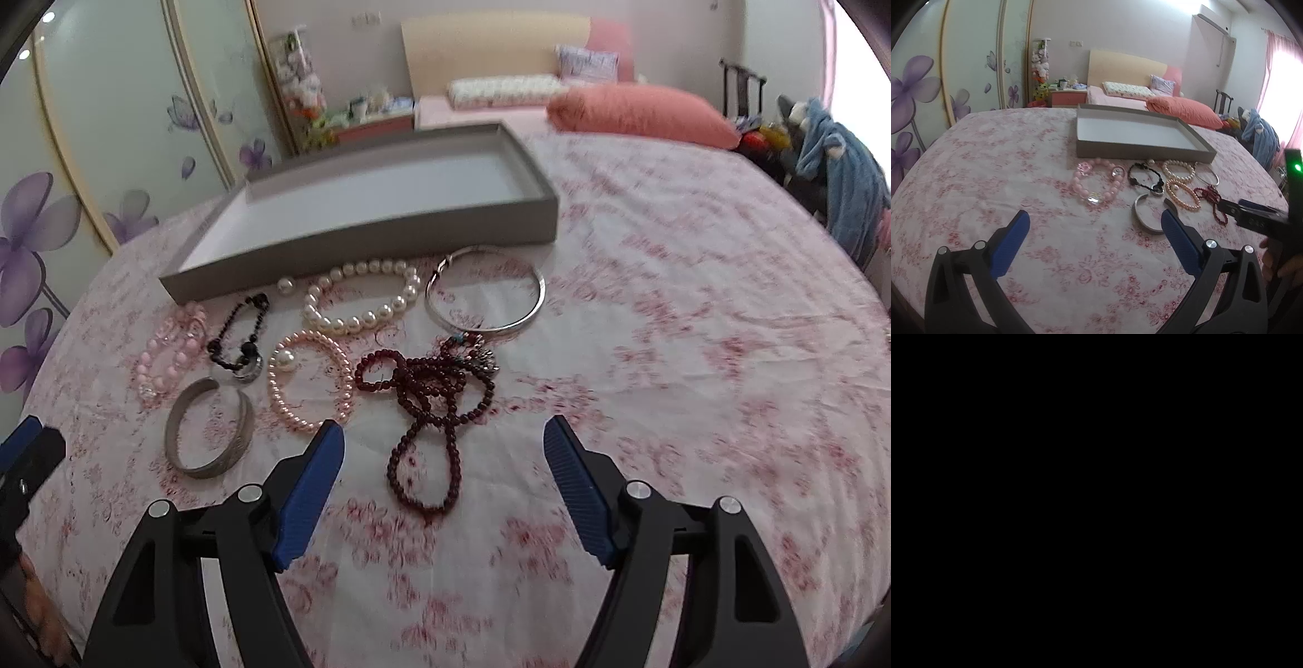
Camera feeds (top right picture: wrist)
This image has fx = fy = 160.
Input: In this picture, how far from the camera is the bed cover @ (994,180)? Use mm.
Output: It's roughly 209mm from the lens.
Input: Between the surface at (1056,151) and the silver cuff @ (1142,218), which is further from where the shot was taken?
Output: That would be the surface at (1056,151).
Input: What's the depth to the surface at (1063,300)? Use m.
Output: It's 0.11m away.
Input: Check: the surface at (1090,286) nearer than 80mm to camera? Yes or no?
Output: No
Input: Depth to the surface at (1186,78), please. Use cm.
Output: The camera is 208cm from the surface at (1186,78).
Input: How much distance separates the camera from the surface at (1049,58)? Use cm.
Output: 177cm from the camera.
